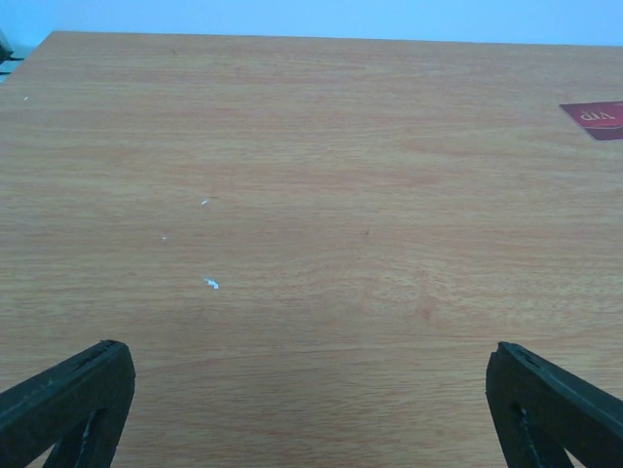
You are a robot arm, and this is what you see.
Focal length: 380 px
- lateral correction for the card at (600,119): Right
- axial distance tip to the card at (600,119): 26.3 centimeters
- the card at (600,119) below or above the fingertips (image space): Above
